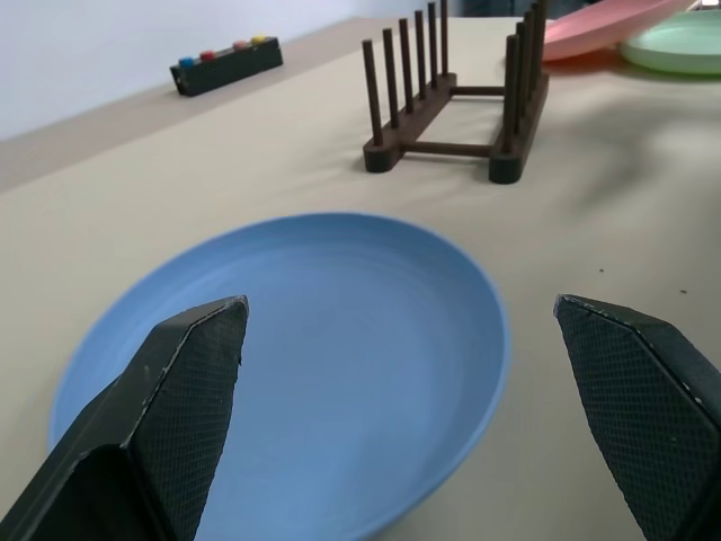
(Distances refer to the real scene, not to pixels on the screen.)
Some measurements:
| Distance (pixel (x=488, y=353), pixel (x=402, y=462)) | 2 in. |
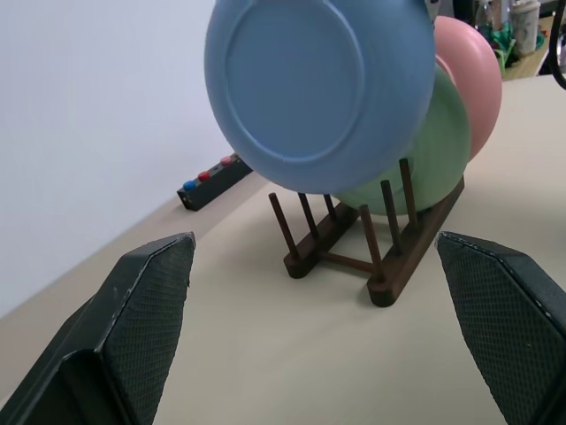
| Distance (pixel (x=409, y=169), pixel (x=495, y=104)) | 5 in. |
